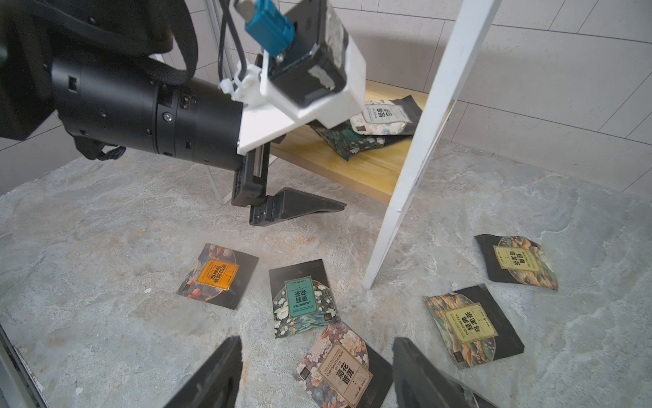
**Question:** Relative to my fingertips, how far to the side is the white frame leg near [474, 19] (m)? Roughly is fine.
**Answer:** 0.07 meters right, approximately.

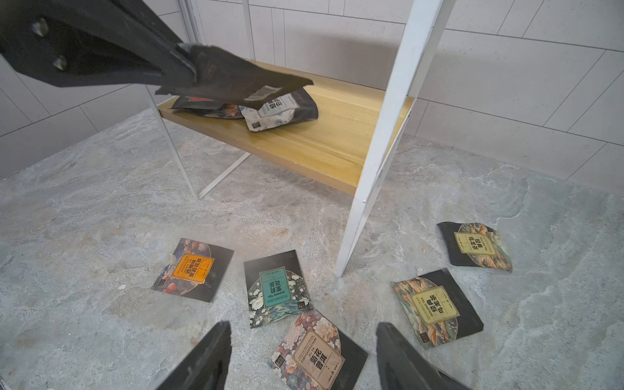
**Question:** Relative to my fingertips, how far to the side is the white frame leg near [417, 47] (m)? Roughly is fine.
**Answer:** 0.06 meters right, approximately.

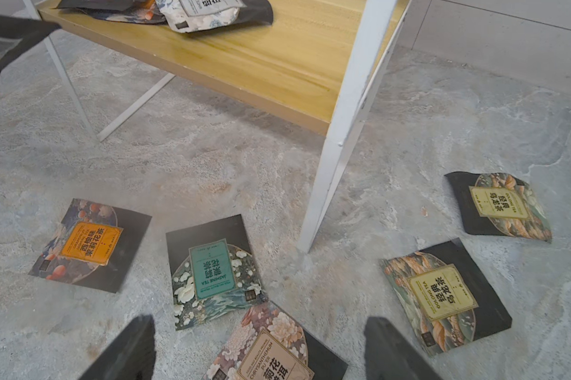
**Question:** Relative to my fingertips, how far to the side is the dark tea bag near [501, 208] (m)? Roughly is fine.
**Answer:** 0.26 meters right, approximately.

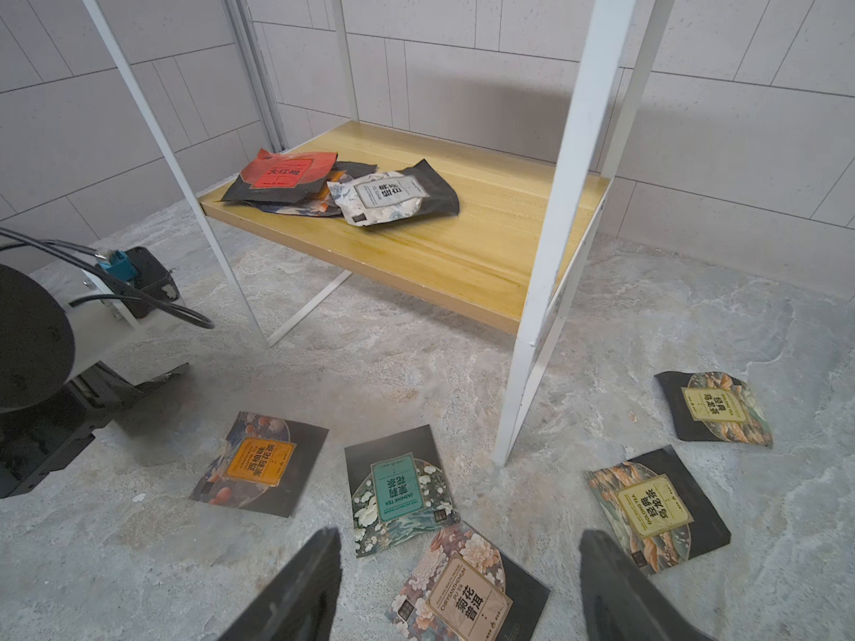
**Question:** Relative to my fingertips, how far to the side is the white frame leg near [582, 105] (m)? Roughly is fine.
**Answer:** 0.04 meters right, approximately.

